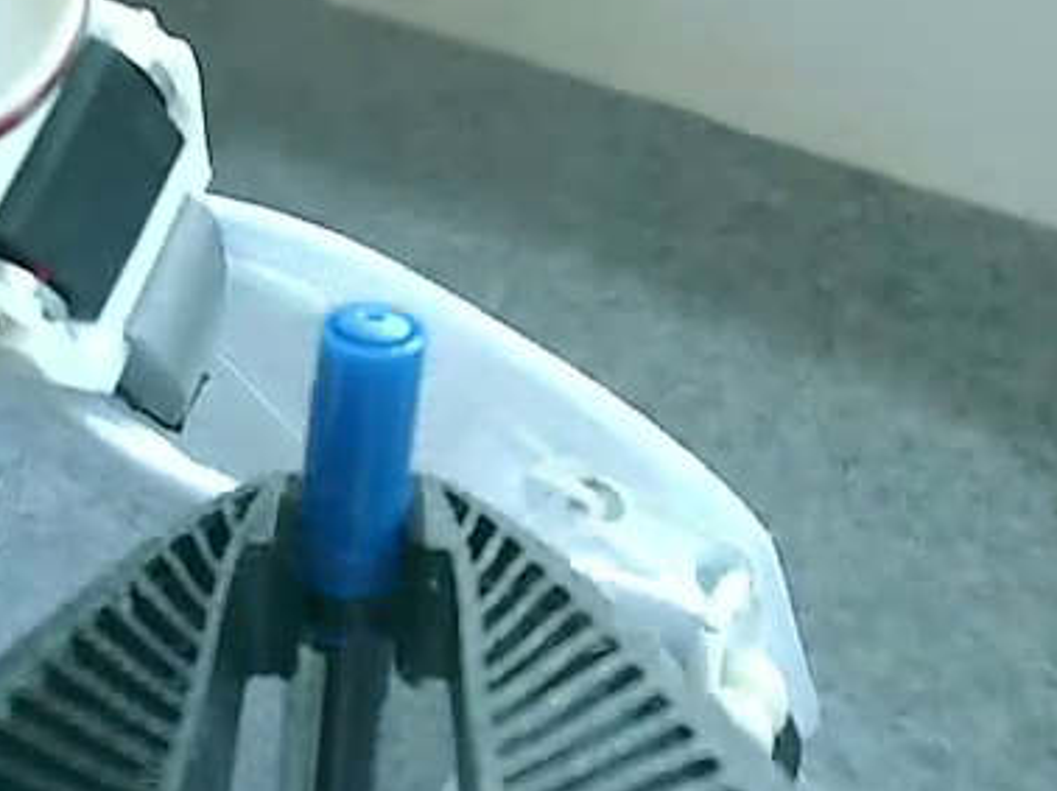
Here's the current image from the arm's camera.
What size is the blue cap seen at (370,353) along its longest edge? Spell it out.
twenty-nine millimetres
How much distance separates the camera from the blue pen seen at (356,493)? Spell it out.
one hundred eighteen millimetres
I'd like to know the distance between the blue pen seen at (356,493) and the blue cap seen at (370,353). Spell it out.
fourteen millimetres
